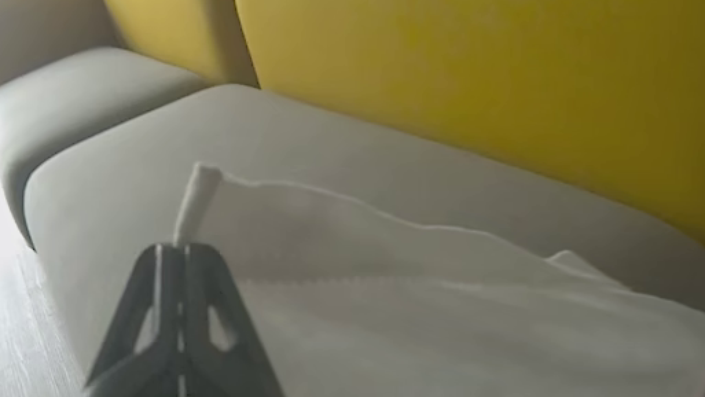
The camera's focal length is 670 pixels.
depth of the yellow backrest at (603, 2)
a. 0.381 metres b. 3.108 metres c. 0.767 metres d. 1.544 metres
c. 0.767 metres
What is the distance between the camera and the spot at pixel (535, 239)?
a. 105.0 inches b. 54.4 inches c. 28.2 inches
c. 28.2 inches
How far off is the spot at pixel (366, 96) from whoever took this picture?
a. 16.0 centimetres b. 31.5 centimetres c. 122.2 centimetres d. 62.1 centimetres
c. 122.2 centimetres
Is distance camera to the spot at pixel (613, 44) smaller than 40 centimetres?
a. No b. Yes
a. No
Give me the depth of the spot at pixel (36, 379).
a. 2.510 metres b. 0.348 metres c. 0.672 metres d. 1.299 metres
d. 1.299 metres
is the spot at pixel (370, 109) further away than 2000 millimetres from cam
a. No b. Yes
a. No
